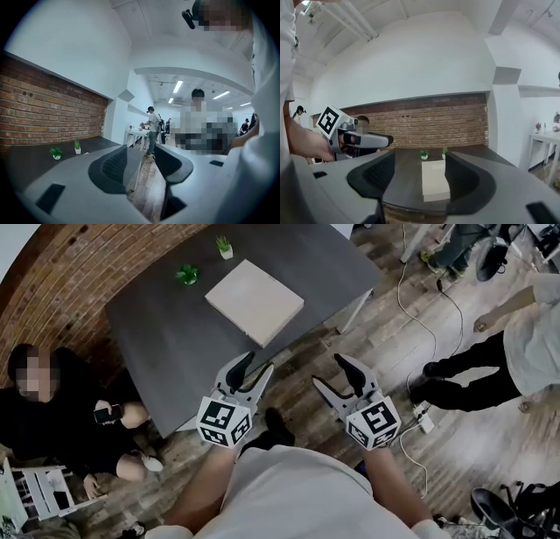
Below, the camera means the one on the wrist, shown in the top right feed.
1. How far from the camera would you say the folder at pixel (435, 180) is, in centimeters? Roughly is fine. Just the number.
40
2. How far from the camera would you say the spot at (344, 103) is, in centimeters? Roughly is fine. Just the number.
128
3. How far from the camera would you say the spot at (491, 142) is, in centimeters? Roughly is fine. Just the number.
83
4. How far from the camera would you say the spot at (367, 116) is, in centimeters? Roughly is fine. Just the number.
131
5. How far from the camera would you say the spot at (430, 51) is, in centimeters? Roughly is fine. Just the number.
100
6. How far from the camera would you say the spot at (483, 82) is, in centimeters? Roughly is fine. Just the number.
85
